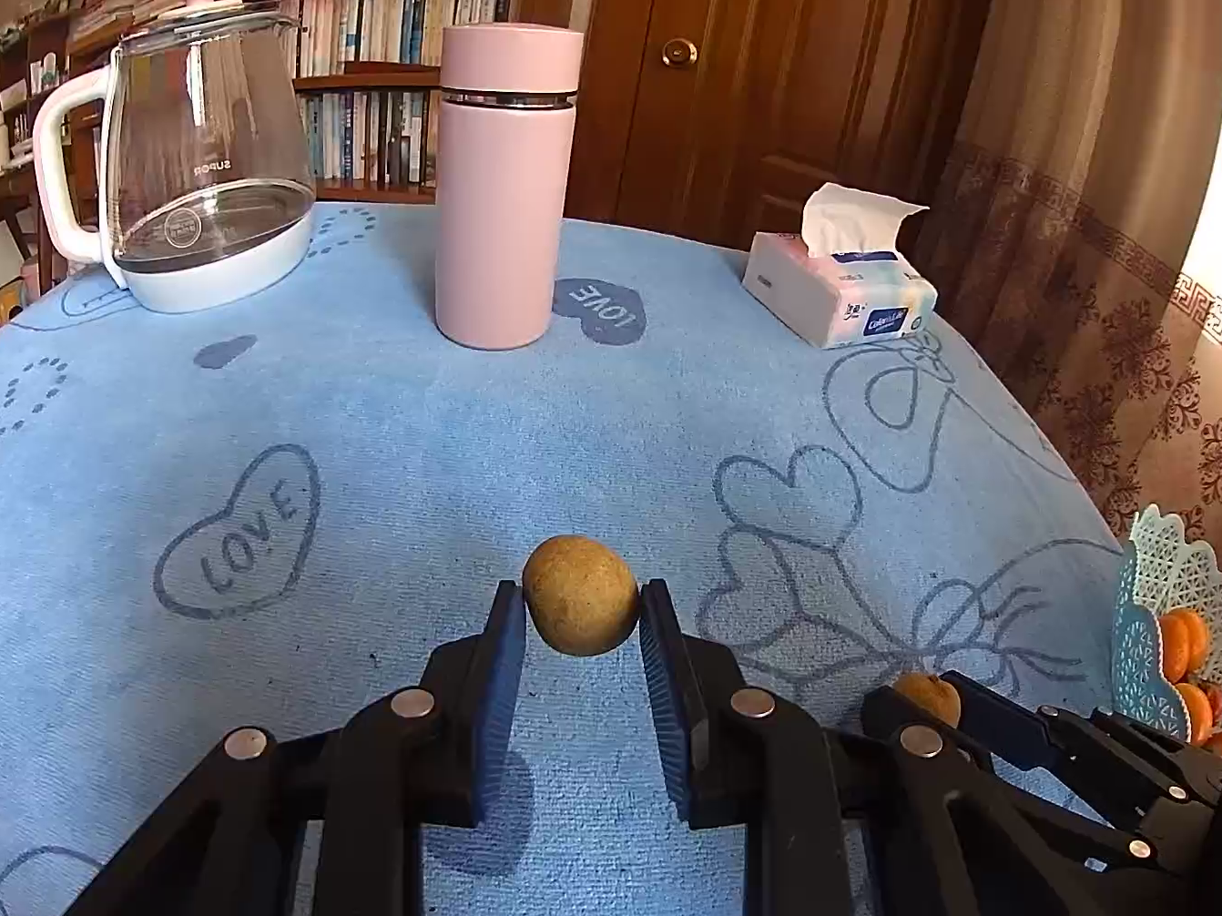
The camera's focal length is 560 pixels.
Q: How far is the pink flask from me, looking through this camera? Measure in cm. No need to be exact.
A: 23 cm
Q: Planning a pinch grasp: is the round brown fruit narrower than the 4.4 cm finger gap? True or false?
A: true
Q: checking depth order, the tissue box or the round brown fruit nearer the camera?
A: the round brown fruit
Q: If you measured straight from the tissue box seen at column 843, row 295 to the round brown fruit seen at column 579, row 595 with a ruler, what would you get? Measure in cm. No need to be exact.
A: 29 cm
